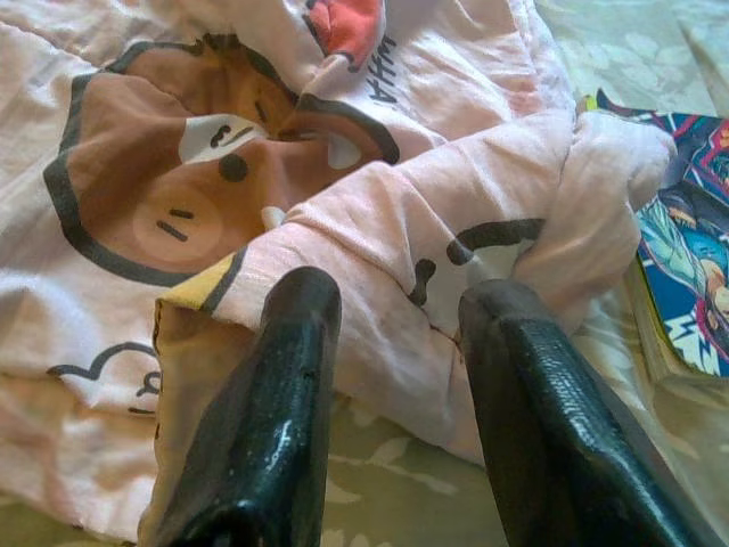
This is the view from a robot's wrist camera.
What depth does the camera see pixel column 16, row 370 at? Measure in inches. 7.9 in
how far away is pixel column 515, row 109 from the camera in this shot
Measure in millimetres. 319 mm
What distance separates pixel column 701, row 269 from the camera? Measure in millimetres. 278 mm
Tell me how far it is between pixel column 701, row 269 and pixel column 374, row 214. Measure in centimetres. 22.6 cm
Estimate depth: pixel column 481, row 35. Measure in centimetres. 35.1 cm
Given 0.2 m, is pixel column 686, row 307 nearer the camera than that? no
